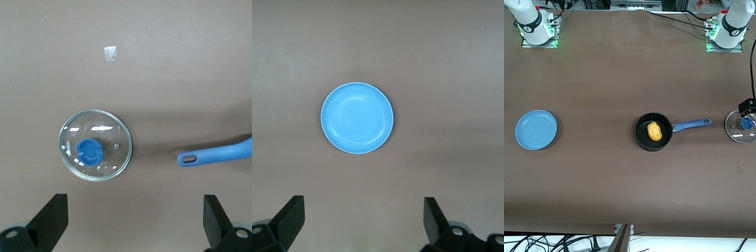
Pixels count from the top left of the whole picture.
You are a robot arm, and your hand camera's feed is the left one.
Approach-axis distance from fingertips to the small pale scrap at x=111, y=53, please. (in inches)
13.9 inches.
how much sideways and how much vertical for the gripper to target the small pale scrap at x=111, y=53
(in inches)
3.1 inches left, then 6.2 inches up.
